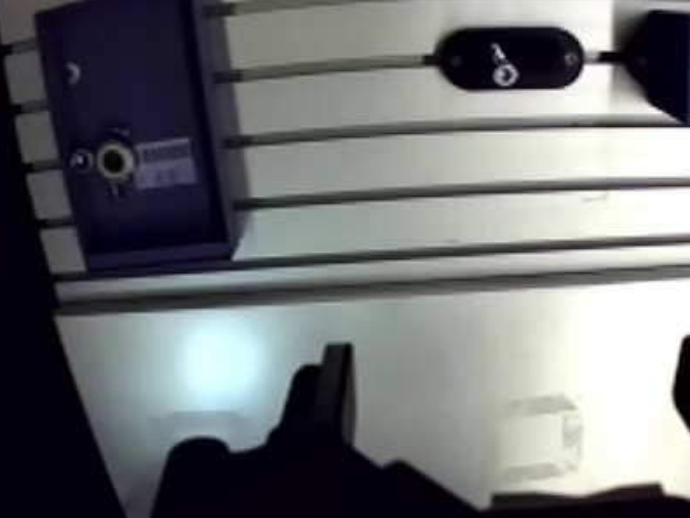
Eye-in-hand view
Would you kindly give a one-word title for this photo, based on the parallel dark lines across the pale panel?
Grooves
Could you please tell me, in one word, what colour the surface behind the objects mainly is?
White
Tell me the distance between the camera and point 448,58. Use inches. Round it. Return JSON.
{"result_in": 18}
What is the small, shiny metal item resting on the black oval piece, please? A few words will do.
Possibly a key or lock
